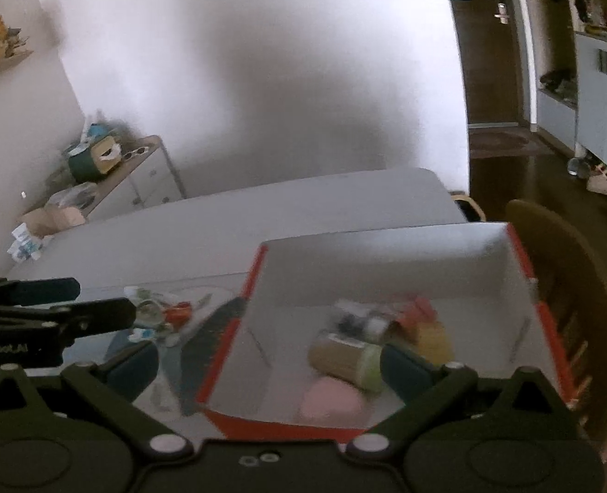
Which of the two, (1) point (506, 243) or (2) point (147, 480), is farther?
(1) point (506, 243)

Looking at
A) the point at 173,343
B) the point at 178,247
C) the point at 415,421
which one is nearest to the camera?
the point at 415,421

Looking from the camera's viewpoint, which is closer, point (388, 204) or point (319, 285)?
point (319, 285)

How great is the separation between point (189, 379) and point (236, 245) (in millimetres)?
268

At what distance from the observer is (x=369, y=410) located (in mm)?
295

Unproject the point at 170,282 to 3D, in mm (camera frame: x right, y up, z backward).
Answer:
(-212, -56, -516)

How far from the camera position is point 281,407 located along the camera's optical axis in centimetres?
31.5

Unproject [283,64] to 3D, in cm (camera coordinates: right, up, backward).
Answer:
(-7.3, 74.3, -125.4)

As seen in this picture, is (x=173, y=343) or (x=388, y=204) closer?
(x=173, y=343)

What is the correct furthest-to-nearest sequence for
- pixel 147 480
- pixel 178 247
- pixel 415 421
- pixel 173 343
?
pixel 178 247, pixel 173 343, pixel 415 421, pixel 147 480

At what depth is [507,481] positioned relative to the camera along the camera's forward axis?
39mm

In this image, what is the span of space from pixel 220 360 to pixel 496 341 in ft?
0.97

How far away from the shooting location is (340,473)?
47 millimetres

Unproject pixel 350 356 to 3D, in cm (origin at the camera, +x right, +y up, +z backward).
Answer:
(4.8, -11.0, -33.1)

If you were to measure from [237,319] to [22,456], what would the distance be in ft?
0.90

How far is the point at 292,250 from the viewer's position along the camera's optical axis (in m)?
0.40

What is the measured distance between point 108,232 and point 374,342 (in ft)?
2.15

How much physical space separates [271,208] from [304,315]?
11.95 inches

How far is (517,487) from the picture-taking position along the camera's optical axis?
0.04 m

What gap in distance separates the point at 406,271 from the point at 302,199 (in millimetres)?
336

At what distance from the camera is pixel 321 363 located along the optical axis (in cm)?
34.4

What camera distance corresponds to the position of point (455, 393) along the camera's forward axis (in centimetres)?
7.2

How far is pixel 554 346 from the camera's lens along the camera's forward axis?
0.785ft
